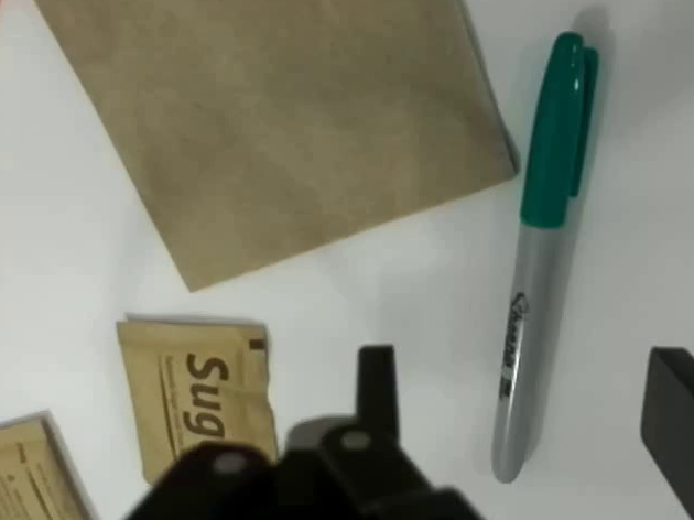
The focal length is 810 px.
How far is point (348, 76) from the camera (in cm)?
22.3
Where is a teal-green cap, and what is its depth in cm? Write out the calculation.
Position in the image: (568, 79)
Edges: (544, 227), (576, 34)
Apparent size = √((576 - 544)² + (227 - 34)²) = 196 px
True size ≈ 5.2 cm
Distance = focal length × true size / apparent size = 810 × 5.2 / 196 = 21.5 cm
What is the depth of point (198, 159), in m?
0.235
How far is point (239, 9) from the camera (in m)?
0.218
